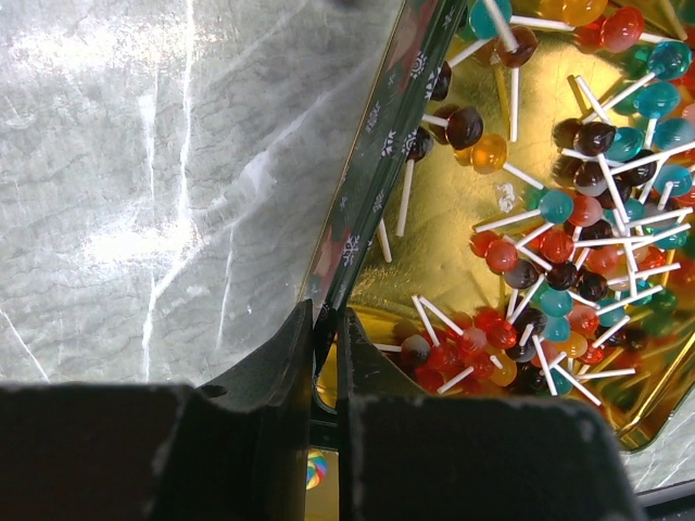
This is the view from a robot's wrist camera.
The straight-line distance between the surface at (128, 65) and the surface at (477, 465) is 16.1 cm.
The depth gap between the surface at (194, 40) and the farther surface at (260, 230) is 3.1 cm.
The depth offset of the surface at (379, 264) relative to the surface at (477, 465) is 15.3 cm.
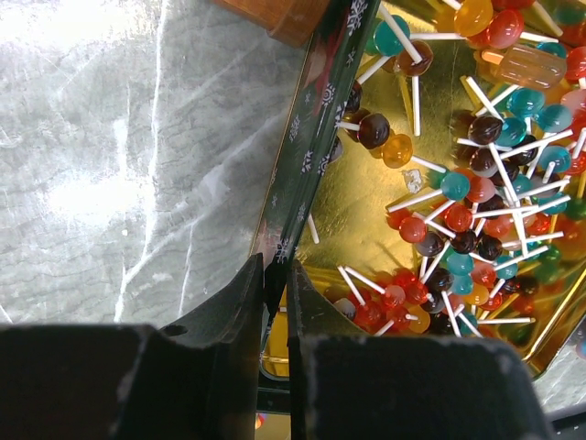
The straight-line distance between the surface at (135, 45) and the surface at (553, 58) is 17.1 cm.
